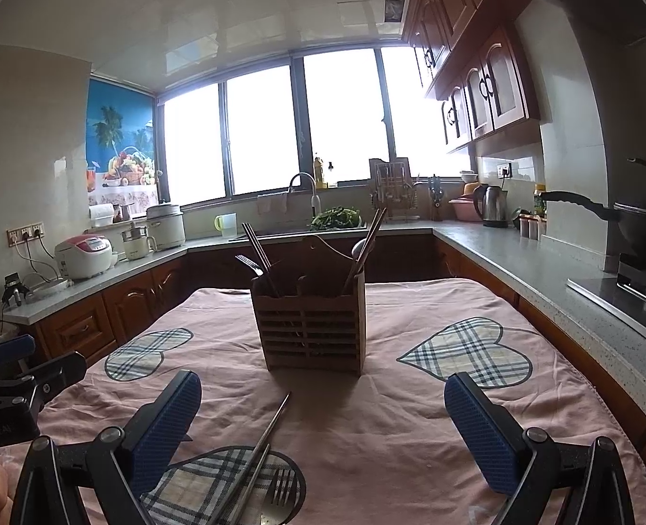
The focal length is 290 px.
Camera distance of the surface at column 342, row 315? Maybe 37.0 cm.
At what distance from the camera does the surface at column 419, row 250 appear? It's about 147.9 cm away.
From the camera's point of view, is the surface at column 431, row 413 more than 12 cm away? yes
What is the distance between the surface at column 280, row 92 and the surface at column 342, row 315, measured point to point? Around 236.0 cm.
